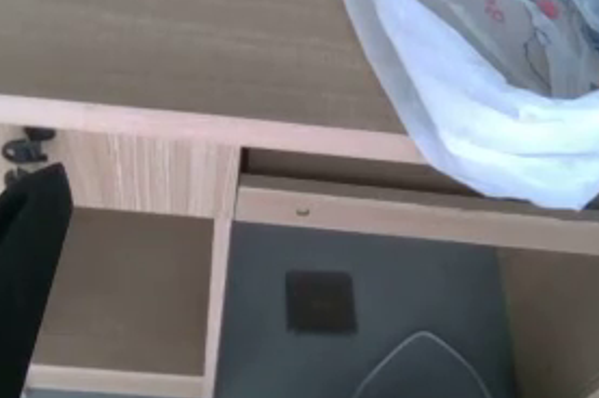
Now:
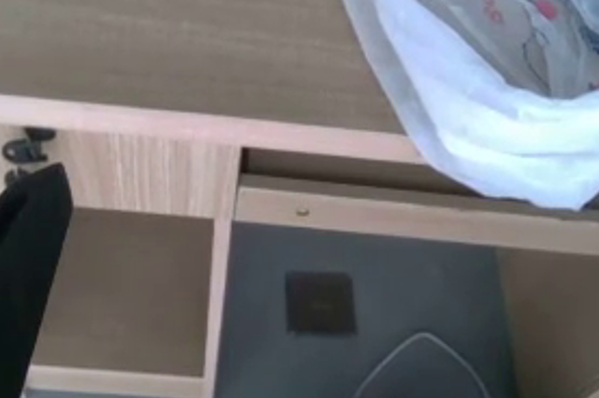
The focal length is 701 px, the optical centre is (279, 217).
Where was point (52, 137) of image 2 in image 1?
[52, 137]
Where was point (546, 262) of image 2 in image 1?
[546, 261]
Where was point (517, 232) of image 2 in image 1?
[518, 232]
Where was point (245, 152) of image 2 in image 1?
[245, 152]
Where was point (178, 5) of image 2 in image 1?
[178, 4]
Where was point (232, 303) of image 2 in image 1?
[232, 303]
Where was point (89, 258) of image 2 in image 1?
[89, 257]
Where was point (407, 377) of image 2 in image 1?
[407, 376]
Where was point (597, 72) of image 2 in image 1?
out of view
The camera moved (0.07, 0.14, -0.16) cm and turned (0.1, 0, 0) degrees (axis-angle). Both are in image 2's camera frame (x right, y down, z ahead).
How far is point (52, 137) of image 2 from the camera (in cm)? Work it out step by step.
Same point in image 1: (52, 137)
Lens distortion: small
Corrected for the turn = (52, 137) rotated by (-0.1, 0, 0) degrees = (52, 138)
Disparity in y = 138 - 137 = 1 px, too small to triangulate
Depth by eye ≈ 49.3 cm
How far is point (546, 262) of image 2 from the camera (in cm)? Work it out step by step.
Same point in image 1: (546, 261)
Lens distortion: small
Corrected for the turn = (546, 261) rotated by (-0.1, 0, 0) degrees = (546, 262)
Disparity in x = 546 - 546 = 0 px, too small to triangulate
Depth by eye ≈ 110.0 cm
